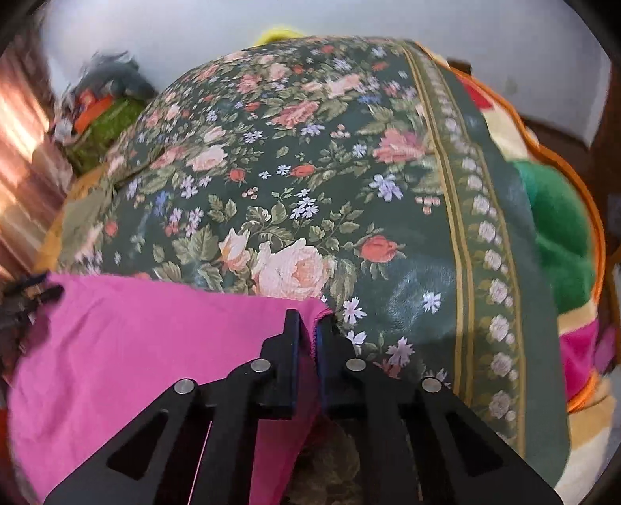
**Of the point at (213, 258) and the point at (492, 365), which lies nearer to the camera?**
The point at (492, 365), it seems.

**In this photo, does the point at (349, 384) lie less than 0.1 m from the point the shot was taken from? (Y/N)**
Y

**Which has the lower depth value, the point at (315, 74) or the point at (447, 351)?**
It looks like the point at (447, 351) is nearer.

**Which is at a greater distance from the camera, the point at (256, 186) or the point at (441, 162)?**
The point at (256, 186) is further away.

**Using depth, how far is the point at (349, 384) from the point at (492, 365)? [meters]**
Looks like 0.07 m.

